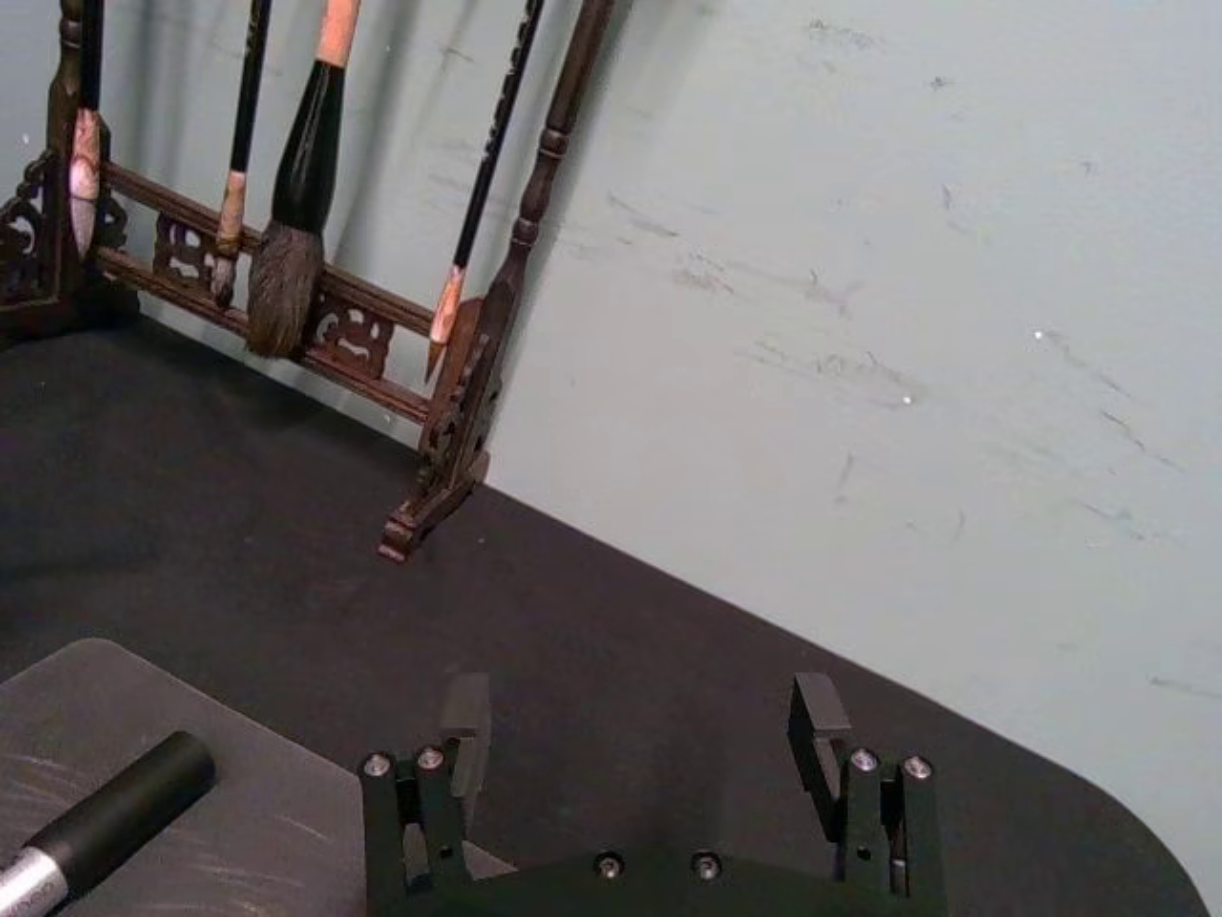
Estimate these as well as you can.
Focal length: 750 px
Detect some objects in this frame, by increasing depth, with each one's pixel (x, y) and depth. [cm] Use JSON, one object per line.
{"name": "black cylindrical handle", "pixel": [111, 824], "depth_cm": 20.4}
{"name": "black cylindrical handle", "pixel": [512, 83], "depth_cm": 30.8}
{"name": "black cylindrical handle", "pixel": [304, 188], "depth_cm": 33.4}
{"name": "black cylindrical handle", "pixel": [245, 132], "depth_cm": 34.7}
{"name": "calligraphy brush", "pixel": [287, 266], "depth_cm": 34.7}
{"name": "calligraphy brush", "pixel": [443, 319], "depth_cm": 35.3}
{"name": "black cylindrical handle", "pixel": [88, 86], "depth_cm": 35.9}
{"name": "calligraphy brush", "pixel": [231, 218], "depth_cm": 36.3}
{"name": "calligraphy brush", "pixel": [84, 169], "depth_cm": 37.2}
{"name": "wooden brush stand", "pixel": [44, 287], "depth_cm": 40.9}

